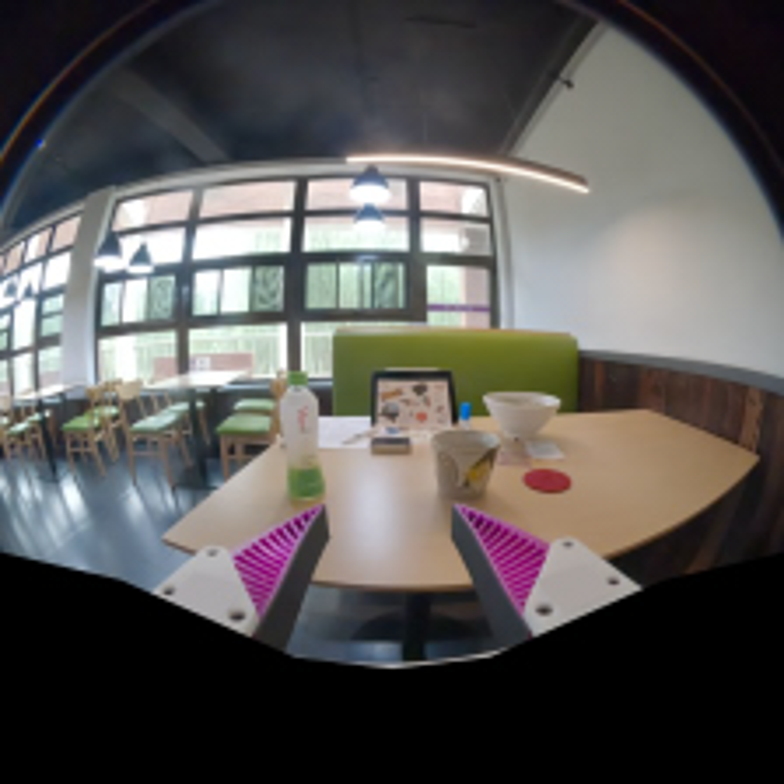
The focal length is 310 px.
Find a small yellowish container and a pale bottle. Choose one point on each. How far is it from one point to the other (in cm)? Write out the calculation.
Small yellowish container: pixel (463, 460), depth ~ 41.1 cm
Pale bottle: pixel (302, 418), depth ~ 41.7 cm
Difference in the image plane ~ 23.2 cm
Depth difference = 41.7 - 41.1 = 0.6 cm
Distance = sqrt(difference in the image plane**2 + depth difference**2) = sqrt(23.2**2 + 0.6**2) = 23.2 cm
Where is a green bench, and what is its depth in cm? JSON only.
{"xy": [456, 358], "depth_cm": 148.0}
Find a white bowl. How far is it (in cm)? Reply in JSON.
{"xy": [523, 418], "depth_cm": 65.8}
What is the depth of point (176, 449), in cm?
248.1
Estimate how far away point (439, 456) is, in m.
0.435
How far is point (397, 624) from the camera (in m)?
0.889
